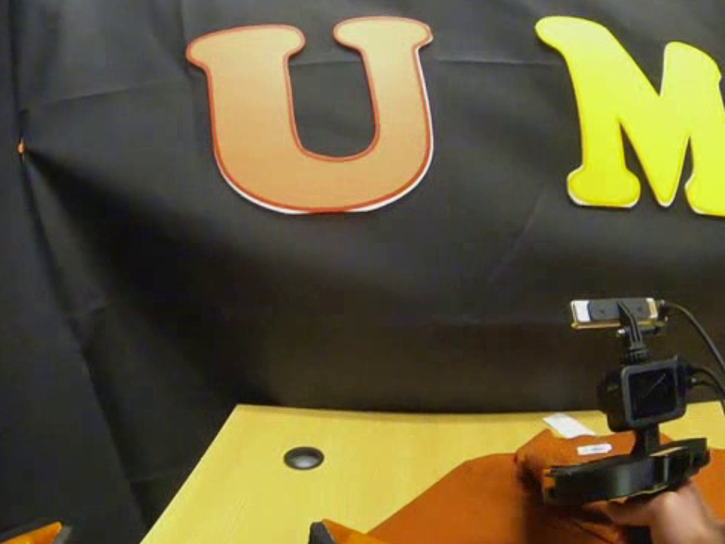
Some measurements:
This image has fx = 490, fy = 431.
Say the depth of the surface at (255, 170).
23.2 inches
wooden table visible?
yes
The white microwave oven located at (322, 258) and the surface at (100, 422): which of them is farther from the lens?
not found
